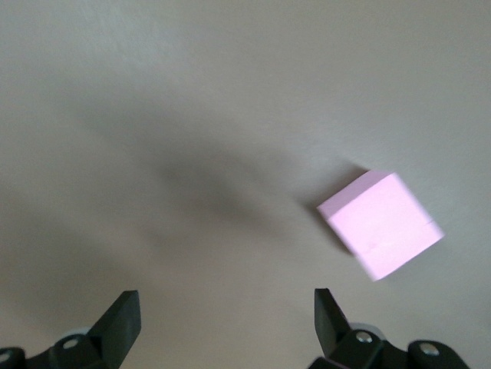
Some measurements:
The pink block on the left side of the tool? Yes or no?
no

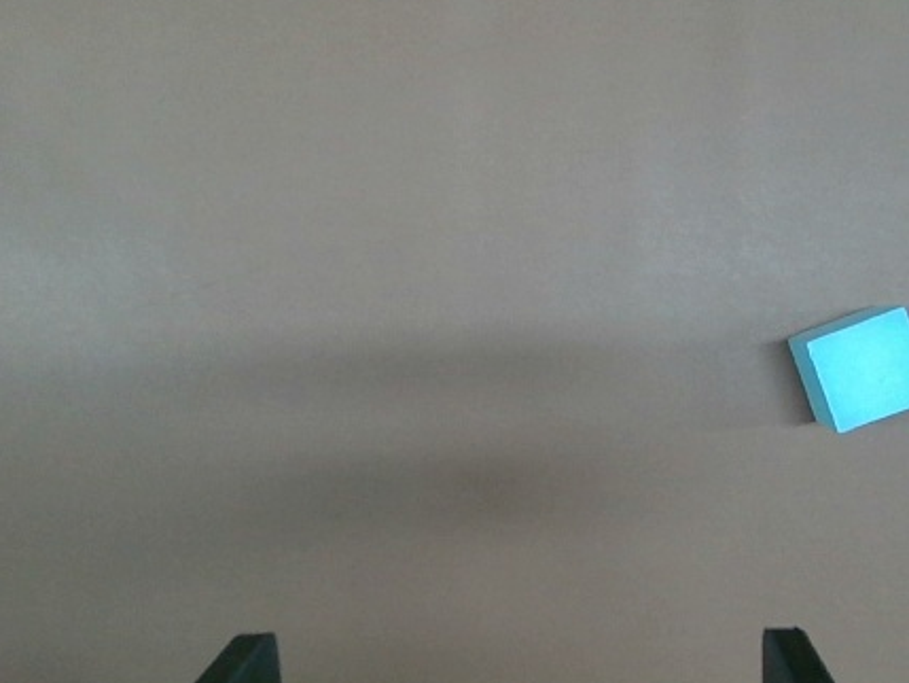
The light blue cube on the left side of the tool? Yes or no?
no

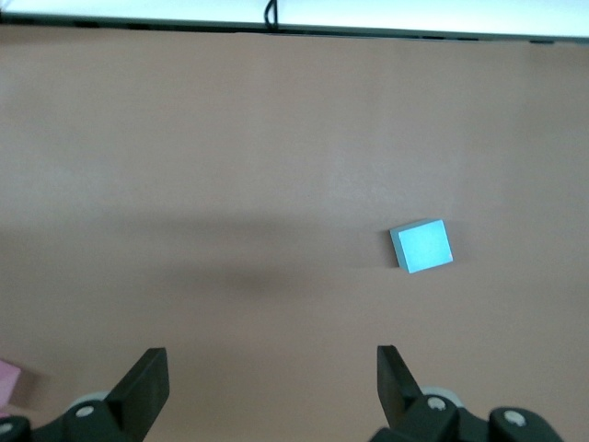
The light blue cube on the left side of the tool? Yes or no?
no

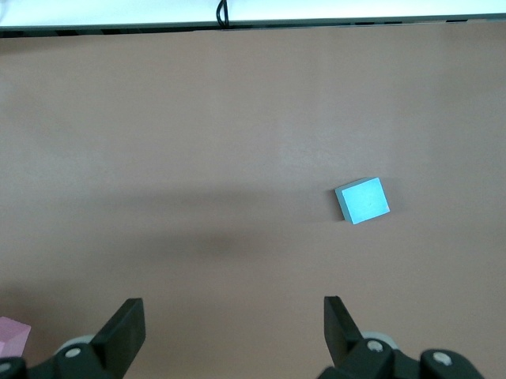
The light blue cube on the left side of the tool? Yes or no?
no

